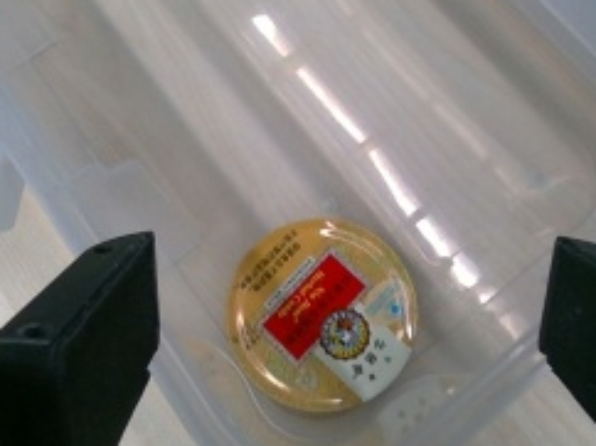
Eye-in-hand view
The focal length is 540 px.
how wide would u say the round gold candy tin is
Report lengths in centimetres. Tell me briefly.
About 6.9 cm, judging by the image.
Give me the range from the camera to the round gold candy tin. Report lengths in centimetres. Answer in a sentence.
It's about 19.6 cm away.
